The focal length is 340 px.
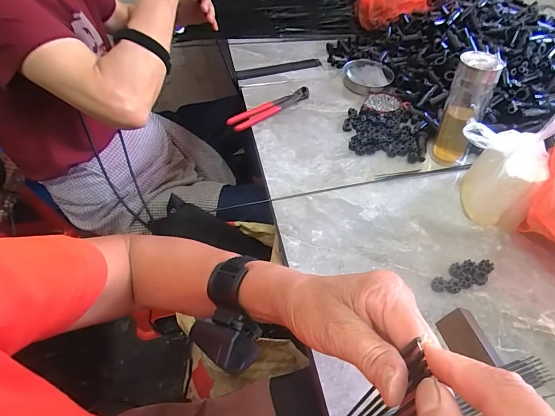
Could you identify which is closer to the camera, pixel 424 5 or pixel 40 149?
pixel 40 149

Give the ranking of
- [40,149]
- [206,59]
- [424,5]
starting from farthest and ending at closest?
[206,59], [424,5], [40,149]

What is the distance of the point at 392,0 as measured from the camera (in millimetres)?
927

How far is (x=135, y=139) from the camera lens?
83.5 centimetres

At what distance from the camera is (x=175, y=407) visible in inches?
18.72

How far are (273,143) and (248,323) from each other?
1.474 ft

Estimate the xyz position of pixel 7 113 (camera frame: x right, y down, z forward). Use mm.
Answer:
(-462, -160, 679)

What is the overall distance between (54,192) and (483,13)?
3.569 ft

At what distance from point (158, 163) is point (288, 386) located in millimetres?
608

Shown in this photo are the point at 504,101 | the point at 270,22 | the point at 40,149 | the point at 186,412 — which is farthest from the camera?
the point at 270,22

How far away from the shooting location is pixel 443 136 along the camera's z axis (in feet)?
1.89

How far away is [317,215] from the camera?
1.743 ft

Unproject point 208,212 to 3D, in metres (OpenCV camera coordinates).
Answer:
(-0.142, 0.013, 0.749)

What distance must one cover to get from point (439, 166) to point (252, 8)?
0.76 m

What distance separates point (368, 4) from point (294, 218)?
777 mm

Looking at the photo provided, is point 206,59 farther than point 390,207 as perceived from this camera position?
Yes

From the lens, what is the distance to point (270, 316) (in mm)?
270

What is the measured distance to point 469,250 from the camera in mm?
461

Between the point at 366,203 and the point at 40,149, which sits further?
the point at 40,149

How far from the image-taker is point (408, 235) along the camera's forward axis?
1.596 feet

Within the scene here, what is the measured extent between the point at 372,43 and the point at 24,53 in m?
0.73

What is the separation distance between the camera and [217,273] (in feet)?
0.99

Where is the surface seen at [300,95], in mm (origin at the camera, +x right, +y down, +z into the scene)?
(58, -248, 776)
